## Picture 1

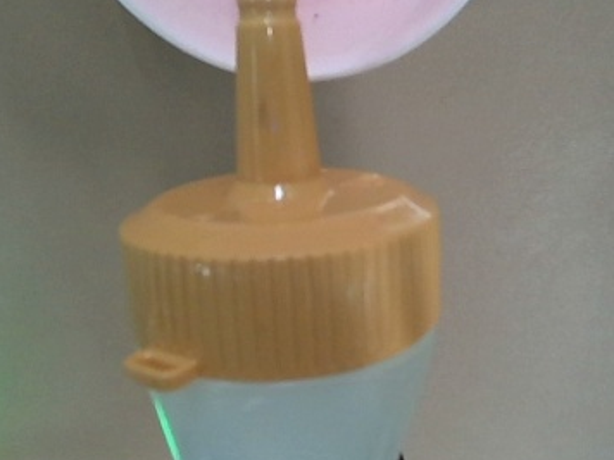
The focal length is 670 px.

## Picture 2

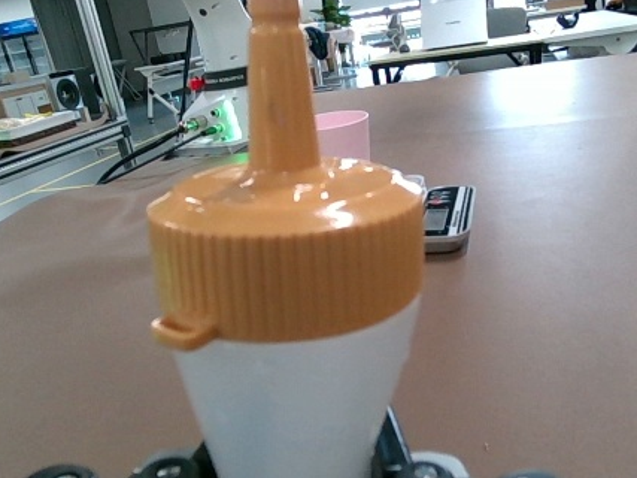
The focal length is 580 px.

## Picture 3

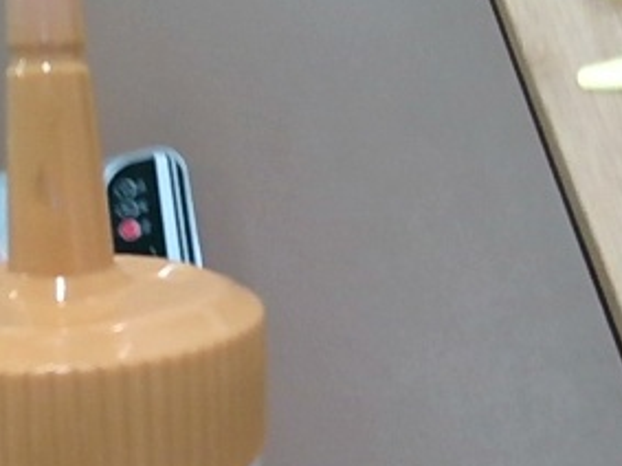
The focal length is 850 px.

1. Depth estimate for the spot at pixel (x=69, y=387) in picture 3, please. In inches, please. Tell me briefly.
Depth: 3.2 in.
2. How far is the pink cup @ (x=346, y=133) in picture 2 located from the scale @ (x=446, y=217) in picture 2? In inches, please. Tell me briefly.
Around 4.8 in.
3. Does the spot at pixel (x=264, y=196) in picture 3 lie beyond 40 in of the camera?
nope
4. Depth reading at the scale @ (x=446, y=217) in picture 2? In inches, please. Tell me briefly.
Maybe 21.2 in.
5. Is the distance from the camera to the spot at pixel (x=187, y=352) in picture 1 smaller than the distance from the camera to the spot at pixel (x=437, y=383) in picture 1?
yep
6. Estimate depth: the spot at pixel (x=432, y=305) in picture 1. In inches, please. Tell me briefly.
Approximately 12.2 in.
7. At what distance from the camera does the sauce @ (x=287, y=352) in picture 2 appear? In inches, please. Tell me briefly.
The depth is 3.6 in.
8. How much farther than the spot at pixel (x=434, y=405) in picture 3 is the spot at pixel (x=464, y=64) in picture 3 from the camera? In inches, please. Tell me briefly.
4.1 in behind.
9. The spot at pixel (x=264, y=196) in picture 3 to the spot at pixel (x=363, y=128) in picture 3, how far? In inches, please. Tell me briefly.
It comes to 2.9 in.
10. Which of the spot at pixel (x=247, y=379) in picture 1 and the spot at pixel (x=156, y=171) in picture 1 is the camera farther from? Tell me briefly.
Probably the spot at pixel (x=156, y=171) in picture 1.
